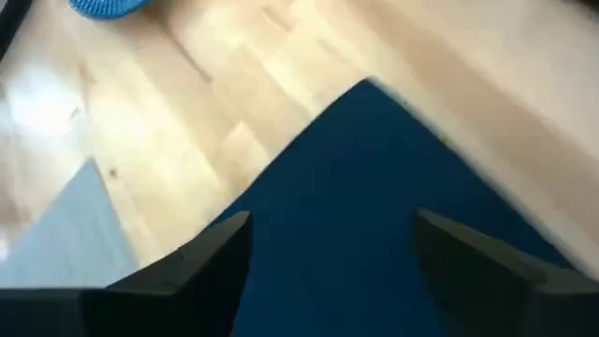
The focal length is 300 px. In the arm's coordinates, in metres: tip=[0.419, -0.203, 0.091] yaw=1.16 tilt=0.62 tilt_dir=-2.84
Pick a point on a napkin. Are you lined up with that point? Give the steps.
Napkin: at (374, 215)
Where the gripper would land if lowered straight down: (376, 212)
Offset right in the picture: about -0.001 m
Offset up in the picture: about -0.002 m
Picture right, in the arm's axes = (cos(yaw), sin(yaw)) = (cos(1.16), sin(1.16)) = (0.399, 0.917)
Picture up, in the arm's axes = (-sin(yaw), cos(yaw)) = (-0.917, 0.399)
Move = offset right * picture right + offset up * picture up = -0.001 * (0.399, 0.917) + (-0.002) * (-0.917, 0.399) = (0.001, -0.002) m
Target = tip + move = (0.419, -0.203) + (0.001, -0.002) = (0.420, -0.205) m
Distance to move = sqrt(0.001^2 + (-0.002)^2) = 0.002 m
Lined up (within 0.02 m)? 0.002 < 0.02, so yes
